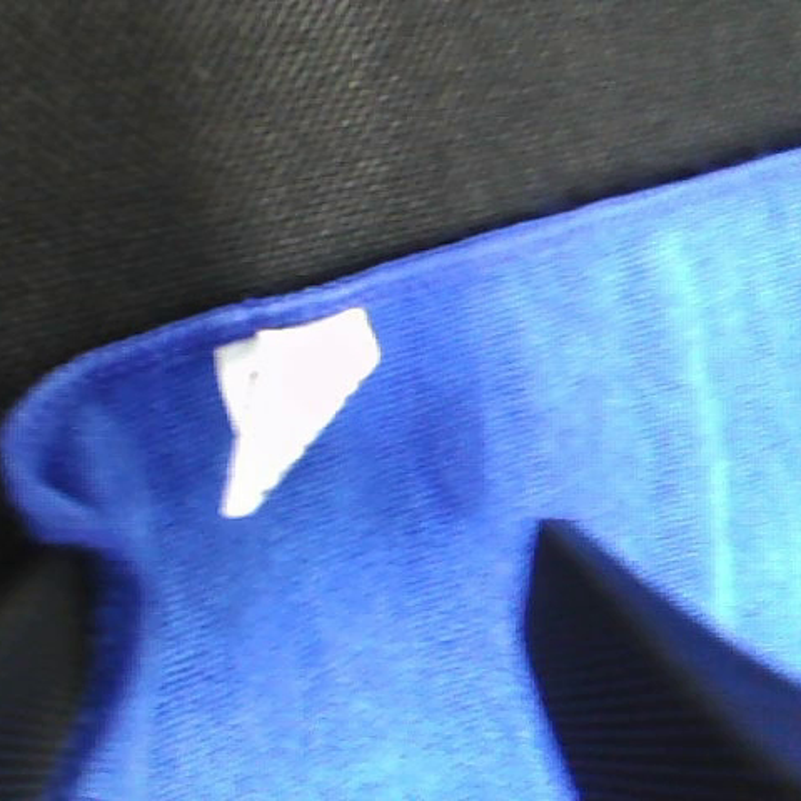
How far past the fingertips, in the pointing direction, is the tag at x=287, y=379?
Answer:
0.016m.
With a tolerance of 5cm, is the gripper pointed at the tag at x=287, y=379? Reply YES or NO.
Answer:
YES
